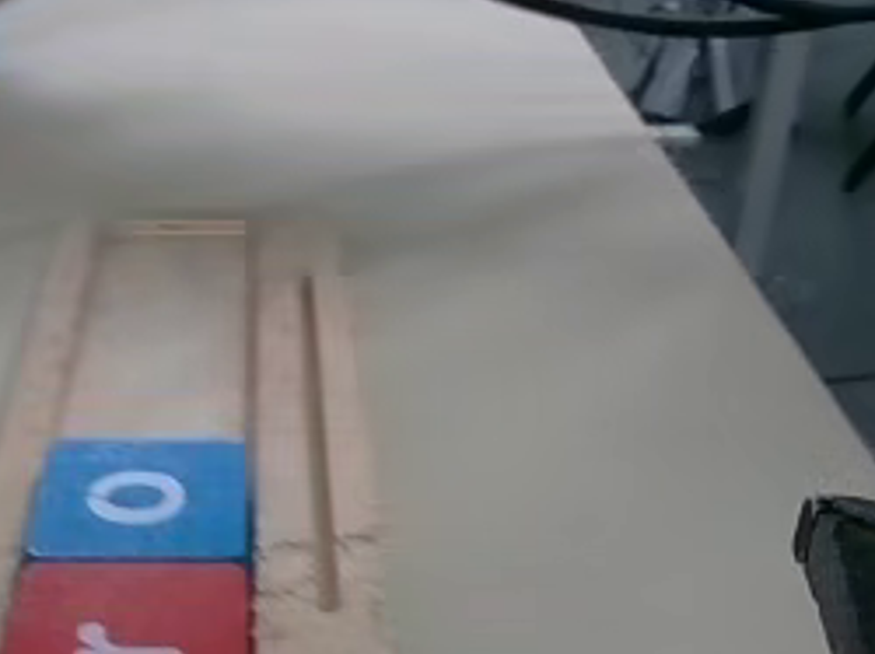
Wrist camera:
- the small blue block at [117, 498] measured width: 3cm
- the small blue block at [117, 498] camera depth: 19cm
